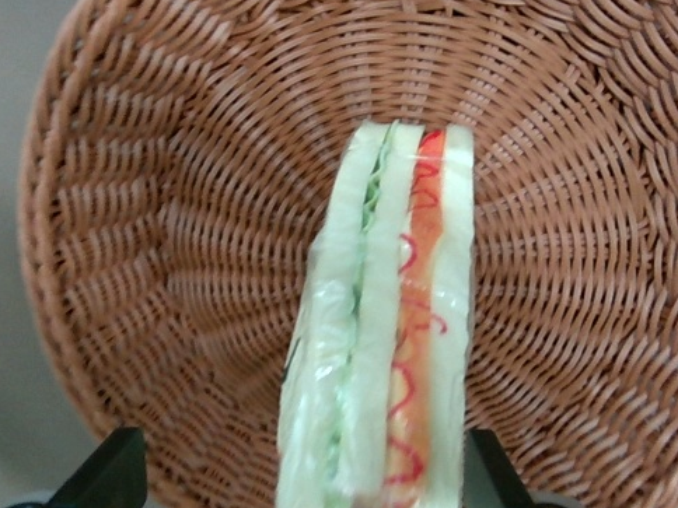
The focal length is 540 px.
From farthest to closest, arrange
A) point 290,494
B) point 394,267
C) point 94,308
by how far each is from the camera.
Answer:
1. point 94,308
2. point 394,267
3. point 290,494

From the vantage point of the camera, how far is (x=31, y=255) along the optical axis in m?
0.217

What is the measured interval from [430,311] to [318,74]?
0.122 meters

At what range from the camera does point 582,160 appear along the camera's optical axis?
0.221m

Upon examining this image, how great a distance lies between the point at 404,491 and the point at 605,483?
0.130 metres

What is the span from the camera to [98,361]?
0.235m

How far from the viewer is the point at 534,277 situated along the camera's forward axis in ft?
0.770

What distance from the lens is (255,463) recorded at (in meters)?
0.259

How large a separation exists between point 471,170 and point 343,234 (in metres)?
0.055

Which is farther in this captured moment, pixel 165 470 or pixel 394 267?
pixel 165 470

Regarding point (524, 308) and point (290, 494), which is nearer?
point (290, 494)

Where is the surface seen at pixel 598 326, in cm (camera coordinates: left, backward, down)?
(-11.4, -23.4, 3.2)

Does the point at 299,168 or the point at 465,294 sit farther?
the point at 299,168

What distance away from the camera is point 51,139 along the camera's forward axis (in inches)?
8.14

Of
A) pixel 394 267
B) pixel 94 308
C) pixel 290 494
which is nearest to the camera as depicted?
pixel 290 494

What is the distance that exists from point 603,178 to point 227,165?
0.524 feet

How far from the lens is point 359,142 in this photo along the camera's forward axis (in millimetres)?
205

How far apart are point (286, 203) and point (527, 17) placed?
12.4 centimetres

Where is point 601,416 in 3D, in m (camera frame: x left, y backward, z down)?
(-0.114, -0.231, 0.071)

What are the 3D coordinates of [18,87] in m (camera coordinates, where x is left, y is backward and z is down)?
(0.153, -0.263, -0.080)

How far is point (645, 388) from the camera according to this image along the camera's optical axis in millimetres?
221

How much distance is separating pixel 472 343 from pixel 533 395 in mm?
37

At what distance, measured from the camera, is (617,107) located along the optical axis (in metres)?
0.213
